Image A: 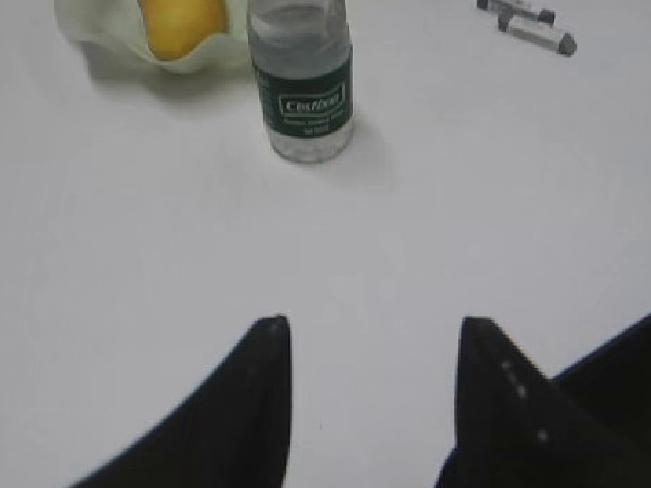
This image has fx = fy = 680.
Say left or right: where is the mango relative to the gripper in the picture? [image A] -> left
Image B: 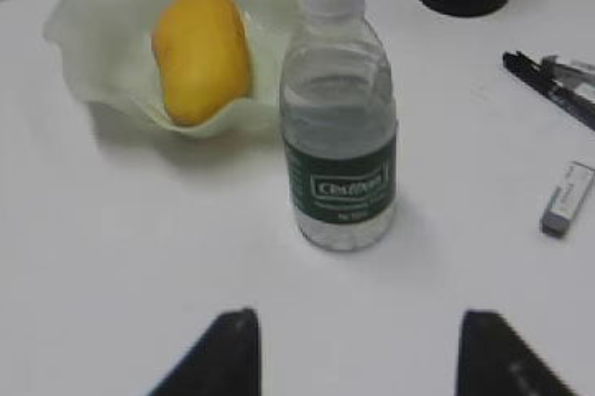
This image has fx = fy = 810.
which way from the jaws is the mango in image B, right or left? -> left
